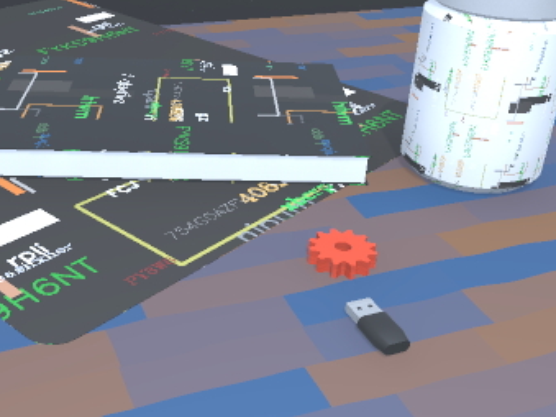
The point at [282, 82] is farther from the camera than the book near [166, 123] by 7.4 cm.
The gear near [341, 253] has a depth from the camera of 36.8 cm.
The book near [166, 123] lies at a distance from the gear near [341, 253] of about 15.3 cm.
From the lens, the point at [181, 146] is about 43.4 cm away.
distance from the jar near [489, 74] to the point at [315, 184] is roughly 11.0 cm
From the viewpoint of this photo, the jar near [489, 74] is 41.1 cm away.
